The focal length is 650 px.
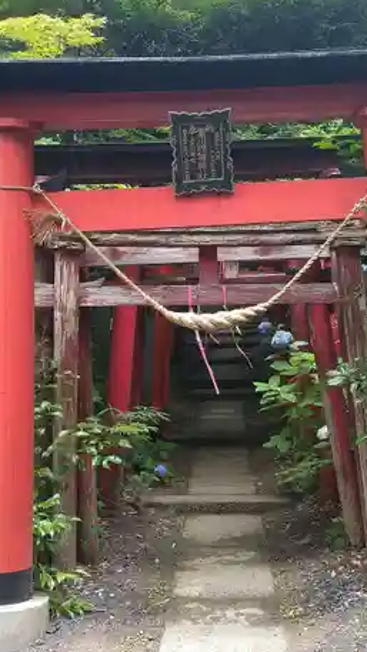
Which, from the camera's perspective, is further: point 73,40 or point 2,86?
point 73,40

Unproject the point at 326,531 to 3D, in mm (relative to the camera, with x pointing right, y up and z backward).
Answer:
(1428, -2057, -6436)

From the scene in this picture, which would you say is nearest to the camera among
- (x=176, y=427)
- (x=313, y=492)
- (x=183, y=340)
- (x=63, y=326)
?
(x=63, y=326)

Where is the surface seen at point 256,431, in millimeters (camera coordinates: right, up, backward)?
(1312, -1904, -11658)

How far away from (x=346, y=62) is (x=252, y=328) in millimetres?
10951

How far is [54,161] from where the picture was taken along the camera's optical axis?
21.8 ft

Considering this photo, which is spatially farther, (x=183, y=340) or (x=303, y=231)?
(x=183, y=340)

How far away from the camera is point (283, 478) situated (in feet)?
25.2

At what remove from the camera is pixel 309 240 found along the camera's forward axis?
4919 mm

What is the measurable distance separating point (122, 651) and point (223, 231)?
2.98 metres

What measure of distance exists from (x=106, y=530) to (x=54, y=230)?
11.4ft

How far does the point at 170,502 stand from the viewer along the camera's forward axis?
7954 mm

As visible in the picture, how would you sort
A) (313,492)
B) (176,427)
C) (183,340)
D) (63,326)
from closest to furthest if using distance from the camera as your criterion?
(63,326)
(313,492)
(176,427)
(183,340)

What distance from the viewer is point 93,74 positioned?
439 cm

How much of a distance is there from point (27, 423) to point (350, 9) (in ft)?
33.0

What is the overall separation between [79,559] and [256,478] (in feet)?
13.1

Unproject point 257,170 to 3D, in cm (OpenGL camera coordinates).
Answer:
(77, 160, -674)

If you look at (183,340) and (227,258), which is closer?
(227,258)

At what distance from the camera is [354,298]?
5.28 m

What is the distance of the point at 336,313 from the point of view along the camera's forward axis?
593 centimetres

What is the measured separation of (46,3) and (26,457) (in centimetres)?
782

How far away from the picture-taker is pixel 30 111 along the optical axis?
4.65m

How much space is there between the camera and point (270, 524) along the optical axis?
7214mm
